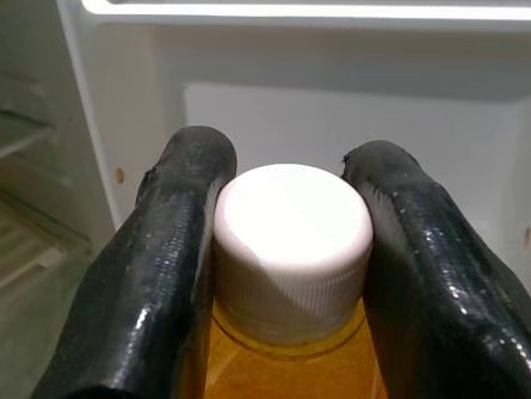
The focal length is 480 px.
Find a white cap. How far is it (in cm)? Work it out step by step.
Location: (291, 226)
Endpoints: (289, 344), (295, 165)
Size in the image = √((295 − 289)² + (344 − 165)²) = 179 px
Actual size ≈ 3.1 cm
Distance from the camera = focal length × actual size / size in the image = 480 × 3.1 / 179 = 8.3 cm
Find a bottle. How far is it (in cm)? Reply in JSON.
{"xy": [291, 357], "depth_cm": 7.9}
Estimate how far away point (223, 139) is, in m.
0.094
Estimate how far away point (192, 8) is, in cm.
33.6
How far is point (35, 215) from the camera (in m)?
0.690
